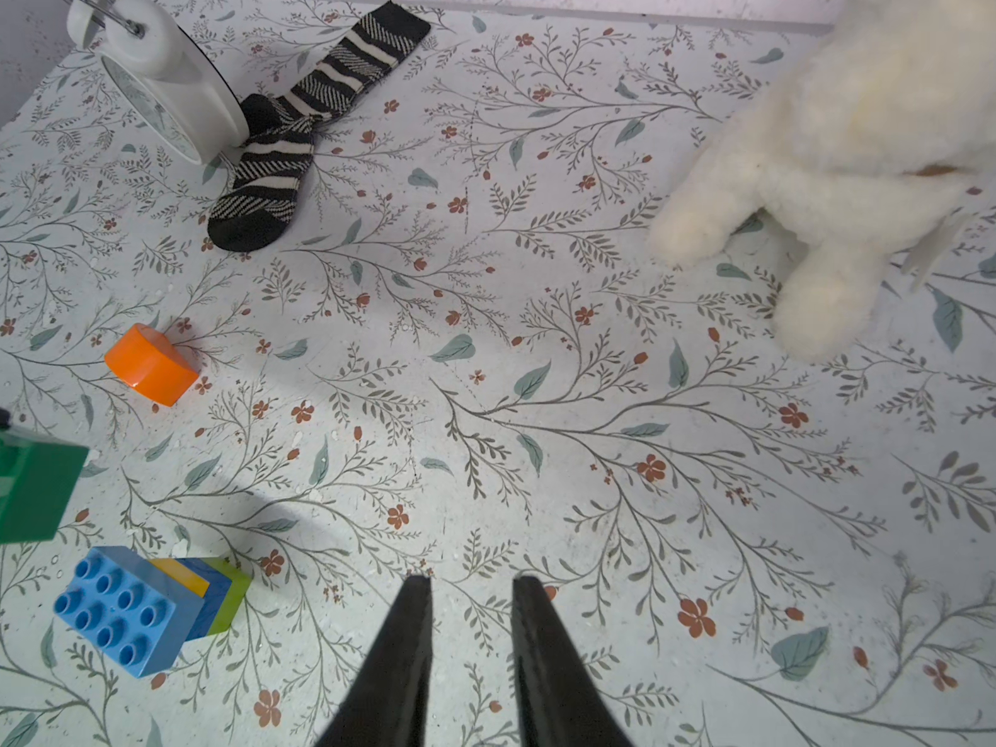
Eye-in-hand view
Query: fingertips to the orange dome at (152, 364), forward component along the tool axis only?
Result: 222 millimeters
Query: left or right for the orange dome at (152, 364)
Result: left
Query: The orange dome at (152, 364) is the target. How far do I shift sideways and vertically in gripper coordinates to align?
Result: 244 millimeters left / 57 millimeters down
